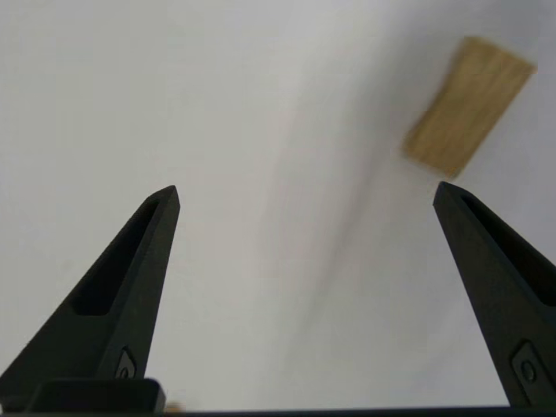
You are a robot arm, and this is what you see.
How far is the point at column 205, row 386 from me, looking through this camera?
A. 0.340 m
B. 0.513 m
A.
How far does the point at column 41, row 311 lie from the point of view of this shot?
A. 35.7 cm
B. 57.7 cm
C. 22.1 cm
A.
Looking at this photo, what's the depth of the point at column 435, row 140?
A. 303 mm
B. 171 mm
B.
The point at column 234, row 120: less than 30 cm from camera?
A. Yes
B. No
A.
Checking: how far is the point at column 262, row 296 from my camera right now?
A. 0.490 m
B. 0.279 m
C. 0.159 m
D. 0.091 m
B.
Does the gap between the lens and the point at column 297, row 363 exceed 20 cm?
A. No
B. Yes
B.
